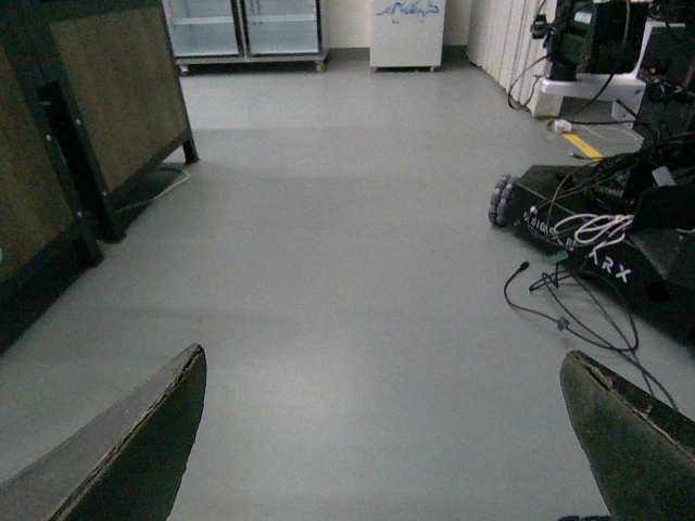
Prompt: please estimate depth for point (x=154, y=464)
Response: Approx. 0.077 metres.

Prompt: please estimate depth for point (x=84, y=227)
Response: Approx. 1.129 metres.

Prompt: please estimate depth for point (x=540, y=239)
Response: Approx. 1.041 metres.

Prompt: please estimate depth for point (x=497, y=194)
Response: Approx. 1.159 metres.

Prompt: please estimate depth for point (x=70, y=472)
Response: Approx. 0.062 metres.

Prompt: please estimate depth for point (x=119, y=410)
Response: Approx. 0.075 metres.

